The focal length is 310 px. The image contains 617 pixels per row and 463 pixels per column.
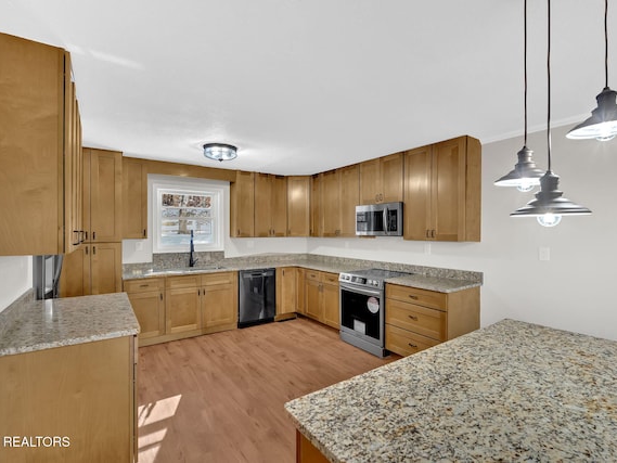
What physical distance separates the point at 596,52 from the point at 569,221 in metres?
1.51

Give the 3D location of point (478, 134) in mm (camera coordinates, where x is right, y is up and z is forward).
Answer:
(1695, 959, 3026)

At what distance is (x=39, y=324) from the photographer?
192cm

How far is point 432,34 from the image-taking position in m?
1.46

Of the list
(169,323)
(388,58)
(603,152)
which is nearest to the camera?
(388,58)

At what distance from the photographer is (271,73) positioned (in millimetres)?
1863

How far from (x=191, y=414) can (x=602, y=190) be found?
3745mm

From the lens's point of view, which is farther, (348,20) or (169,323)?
(169,323)

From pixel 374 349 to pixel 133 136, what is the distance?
3.46 metres

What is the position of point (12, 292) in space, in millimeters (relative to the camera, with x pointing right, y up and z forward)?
(-1891, -389, 2049)

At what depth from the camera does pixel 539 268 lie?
2780 mm

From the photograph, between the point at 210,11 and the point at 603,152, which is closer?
the point at 210,11

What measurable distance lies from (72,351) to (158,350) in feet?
7.63

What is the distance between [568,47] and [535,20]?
362 millimetres

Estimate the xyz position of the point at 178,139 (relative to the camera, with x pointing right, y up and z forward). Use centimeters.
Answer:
(-133, 94, 322)

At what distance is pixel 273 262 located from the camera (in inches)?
210

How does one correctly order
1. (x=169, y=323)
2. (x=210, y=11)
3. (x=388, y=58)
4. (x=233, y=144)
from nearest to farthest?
(x=210, y=11)
(x=388, y=58)
(x=233, y=144)
(x=169, y=323)

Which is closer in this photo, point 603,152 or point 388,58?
point 388,58

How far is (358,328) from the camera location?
385 centimetres

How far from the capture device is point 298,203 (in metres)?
5.38

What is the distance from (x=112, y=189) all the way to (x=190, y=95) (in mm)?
2247

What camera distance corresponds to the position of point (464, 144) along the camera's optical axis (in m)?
3.11

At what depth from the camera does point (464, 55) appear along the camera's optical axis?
1642 mm
